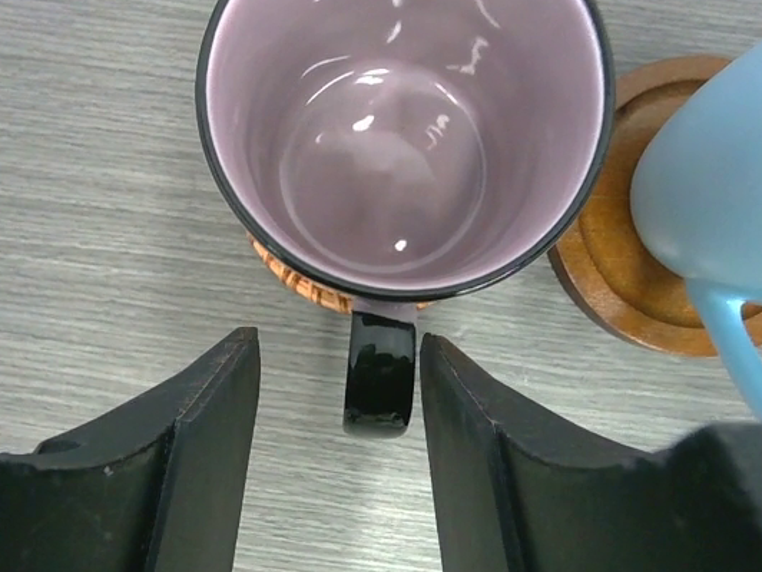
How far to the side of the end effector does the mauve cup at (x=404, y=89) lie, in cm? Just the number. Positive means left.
-2.2
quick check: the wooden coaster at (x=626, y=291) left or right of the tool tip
right
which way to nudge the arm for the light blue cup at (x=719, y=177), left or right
right
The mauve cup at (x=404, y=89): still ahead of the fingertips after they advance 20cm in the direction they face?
no
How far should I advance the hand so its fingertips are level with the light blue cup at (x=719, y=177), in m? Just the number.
0.029
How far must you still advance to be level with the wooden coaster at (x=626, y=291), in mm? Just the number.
42
